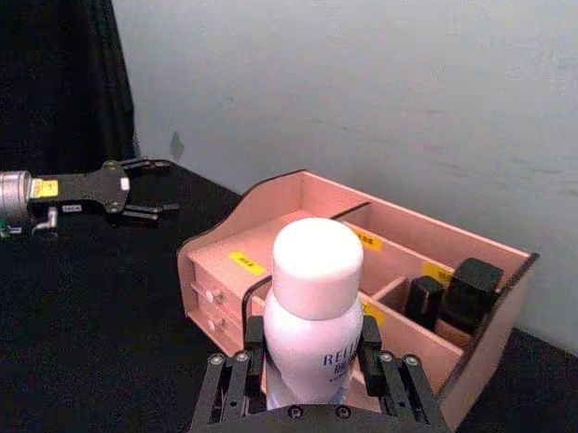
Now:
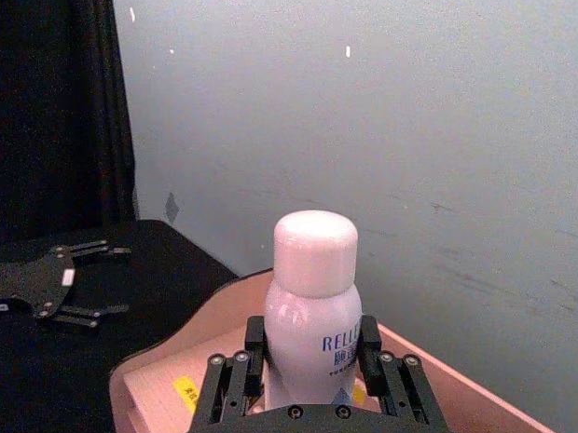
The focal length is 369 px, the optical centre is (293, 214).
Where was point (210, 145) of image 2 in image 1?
[215, 80]
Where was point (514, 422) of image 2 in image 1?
[487, 248]
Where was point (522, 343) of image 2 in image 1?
[494, 212]
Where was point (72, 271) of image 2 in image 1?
[126, 179]
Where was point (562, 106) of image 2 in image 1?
[528, 16]
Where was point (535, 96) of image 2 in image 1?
[507, 9]
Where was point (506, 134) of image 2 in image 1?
[484, 43]
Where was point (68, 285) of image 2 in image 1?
[127, 189]
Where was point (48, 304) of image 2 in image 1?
[116, 203]
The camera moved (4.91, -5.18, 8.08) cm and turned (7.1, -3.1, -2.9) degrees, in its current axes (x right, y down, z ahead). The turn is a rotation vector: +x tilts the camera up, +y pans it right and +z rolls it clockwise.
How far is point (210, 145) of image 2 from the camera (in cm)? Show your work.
Match in image 1: (215, 80)
Lens distortion: small
Without the rotation = (215, 80) rotated by (-7.1, 3.1, 2.9) degrees = (244, 128)
Parallax in x = 244 − 210 = 34 px
Pixels from centre = 244 − 293 = -49 px
Depth = (focal length × move right − pixels from centre × move ahead) ÷ parallax = (369 × 4.91 − (-49) × 8.08) ÷ 34 = (1811.79 − (-395.92)) ÷ 34 = 2207.71 ÷ 34 = 64.9 cm
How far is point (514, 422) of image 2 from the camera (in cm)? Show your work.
Match in image 1: (487, 248)
Lens distortion: small
Without the rotation = (487, 248) rotated by (-7.1, 3.1, 2.9) degrees = (515, 308)
Parallax in y = 308 − 422 = -114 px
Pixels from centre = 308 − 214 = 94 px
Depth = (focal length × move down − pixels from centre × move ahead) ÷ parallax = (369 × (-5.18) − 94 × 8.08) ÷ (-114) = (-1911.42 − 759.52) ÷ (-114) = -2670.94 ÷ (-114) = 23.4 cm
